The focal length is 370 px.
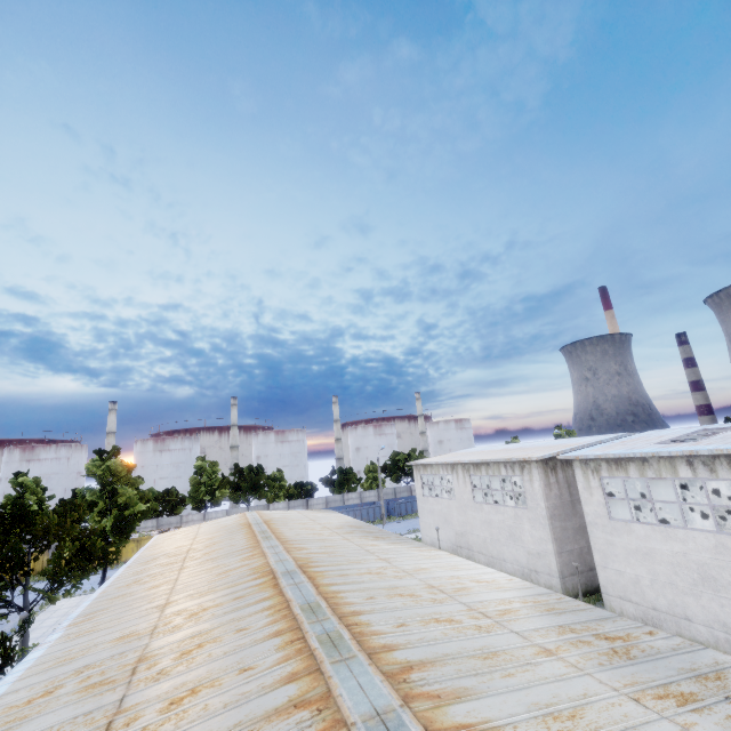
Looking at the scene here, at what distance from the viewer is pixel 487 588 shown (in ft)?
33.4

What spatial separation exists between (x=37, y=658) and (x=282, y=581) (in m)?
5.95

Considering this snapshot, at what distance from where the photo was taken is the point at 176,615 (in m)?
9.88

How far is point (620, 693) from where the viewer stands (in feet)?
17.5

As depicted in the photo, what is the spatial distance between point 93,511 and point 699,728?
33.6 metres

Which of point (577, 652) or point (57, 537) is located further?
point (57, 537)

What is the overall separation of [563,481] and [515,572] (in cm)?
698

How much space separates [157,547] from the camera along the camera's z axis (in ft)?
69.5

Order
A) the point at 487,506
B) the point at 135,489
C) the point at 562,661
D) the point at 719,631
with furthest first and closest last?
the point at 135,489
the point at 487,506
the point at 719,631
the point at 562,661

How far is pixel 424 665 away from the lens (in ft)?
19.8

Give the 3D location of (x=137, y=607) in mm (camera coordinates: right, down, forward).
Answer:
(-7009, 7430, 11242)

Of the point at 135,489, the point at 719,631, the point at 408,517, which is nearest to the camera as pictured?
the point at 719,631

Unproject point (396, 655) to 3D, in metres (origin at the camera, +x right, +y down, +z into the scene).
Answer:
(0.55, 5.04, 6.36)

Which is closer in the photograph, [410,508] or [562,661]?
[562,661]

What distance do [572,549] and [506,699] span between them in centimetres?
2060

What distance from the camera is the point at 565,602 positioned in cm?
920

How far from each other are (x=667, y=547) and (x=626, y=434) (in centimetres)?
1086

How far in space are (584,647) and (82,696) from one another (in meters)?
9.36

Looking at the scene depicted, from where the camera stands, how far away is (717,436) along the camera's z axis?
16531mm

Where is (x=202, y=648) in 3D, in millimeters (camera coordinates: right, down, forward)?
(-3415, 5931, 7668)

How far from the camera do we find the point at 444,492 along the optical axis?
123 feet

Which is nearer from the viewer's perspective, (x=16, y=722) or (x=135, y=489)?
(x=16, y=722)

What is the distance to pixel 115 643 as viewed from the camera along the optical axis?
8.84m
